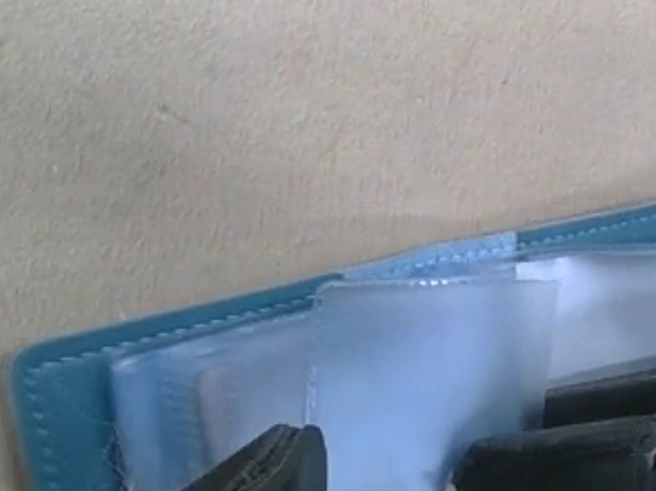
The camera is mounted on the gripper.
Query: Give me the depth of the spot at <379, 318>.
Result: around 17.7 cm
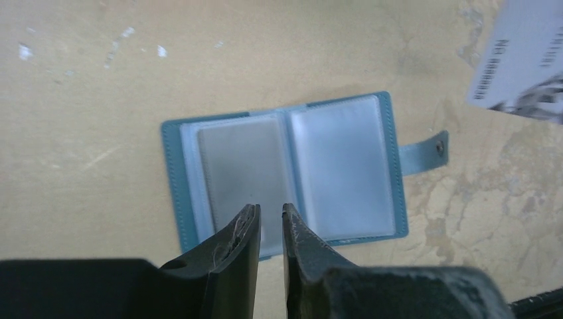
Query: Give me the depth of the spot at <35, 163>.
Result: around 16.0 cm
